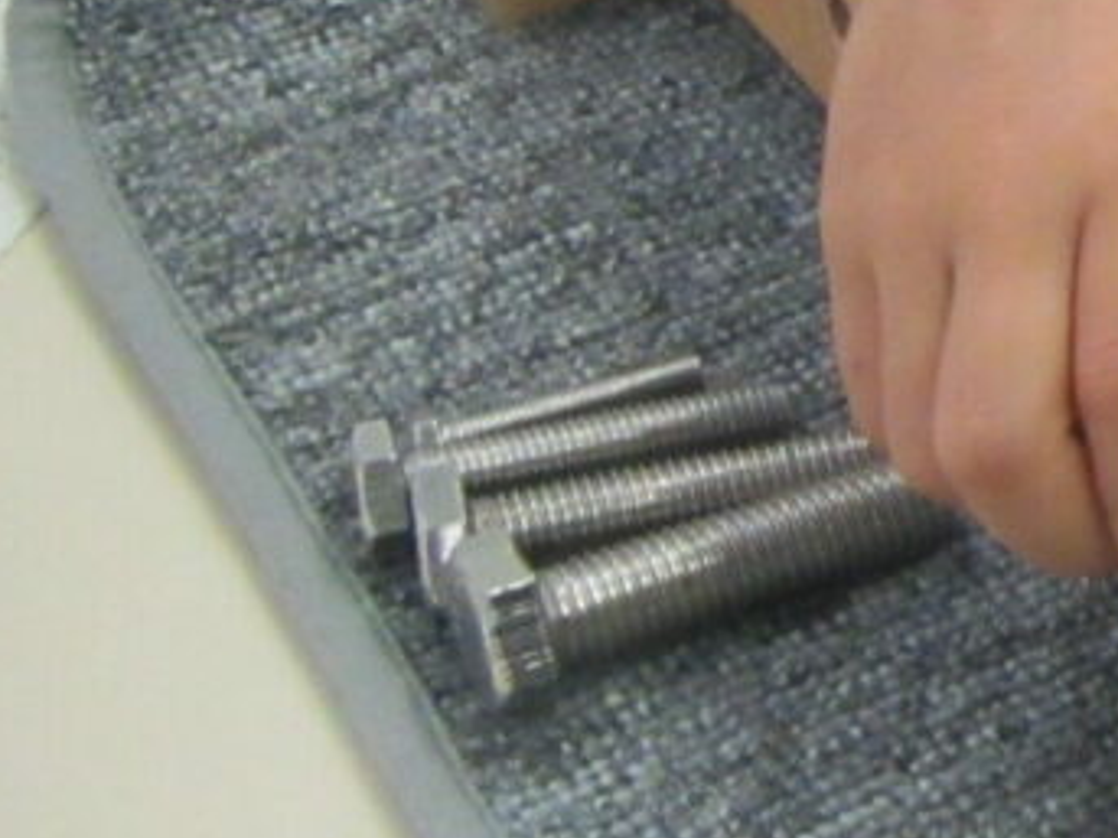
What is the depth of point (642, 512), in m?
0.522
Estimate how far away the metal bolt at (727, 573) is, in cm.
49.9
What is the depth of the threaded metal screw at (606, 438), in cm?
54.1
